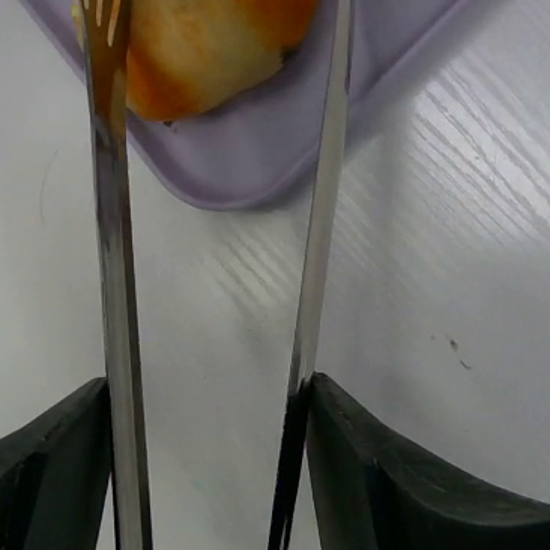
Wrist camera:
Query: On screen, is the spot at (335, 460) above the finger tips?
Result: no
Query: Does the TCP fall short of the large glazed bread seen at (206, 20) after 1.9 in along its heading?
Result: yes
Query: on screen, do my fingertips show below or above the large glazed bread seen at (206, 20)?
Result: below
